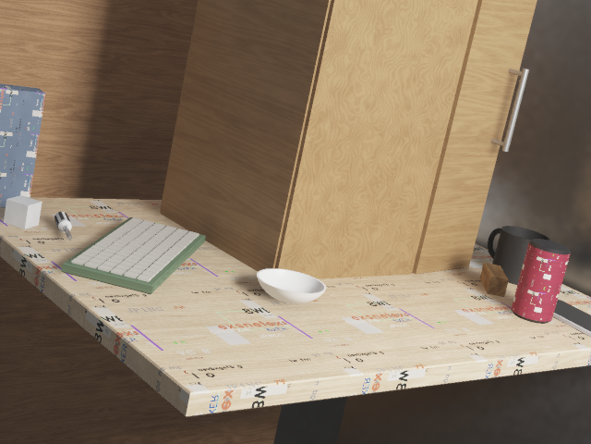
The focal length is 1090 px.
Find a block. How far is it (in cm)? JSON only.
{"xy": [22, 212], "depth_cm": 164.6}
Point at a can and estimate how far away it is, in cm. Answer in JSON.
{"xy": [540, 280], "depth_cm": 170.7}
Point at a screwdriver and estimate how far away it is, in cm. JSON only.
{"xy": [64, 223], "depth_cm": 166.5}
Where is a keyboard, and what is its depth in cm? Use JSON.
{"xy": [135, 255], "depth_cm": 158.2}
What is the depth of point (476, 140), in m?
1.851
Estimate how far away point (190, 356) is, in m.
1.305
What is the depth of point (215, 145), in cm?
177.0
